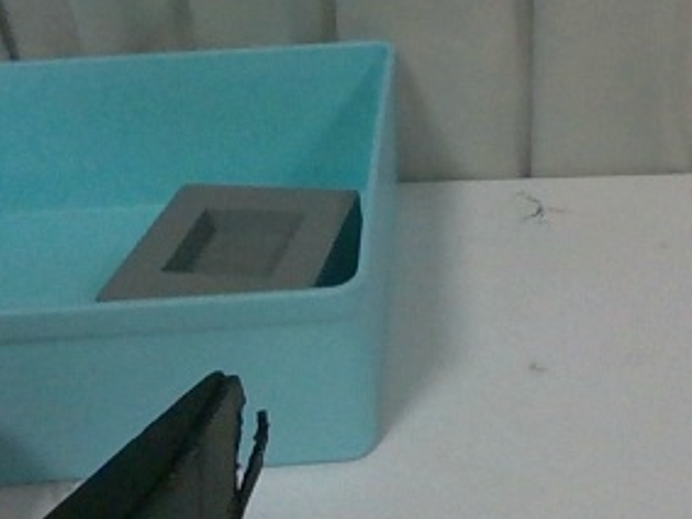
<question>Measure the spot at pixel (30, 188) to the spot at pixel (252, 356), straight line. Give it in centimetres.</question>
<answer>approx 29.2 cm</answer>
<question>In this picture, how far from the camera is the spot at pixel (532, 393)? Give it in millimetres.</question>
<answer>Somewhere near 467 mm.</answer>
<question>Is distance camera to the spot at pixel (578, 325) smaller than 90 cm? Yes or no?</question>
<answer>yes</answer>
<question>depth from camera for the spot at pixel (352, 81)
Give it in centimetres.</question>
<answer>It's 57.8 cm away.</answer>
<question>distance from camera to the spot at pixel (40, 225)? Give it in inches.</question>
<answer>The spot at pixel (40, 225) sits about 25.1 in away.</answer>
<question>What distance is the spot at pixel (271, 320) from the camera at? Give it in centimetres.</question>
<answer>Maybe 39.6 cm.</answer>
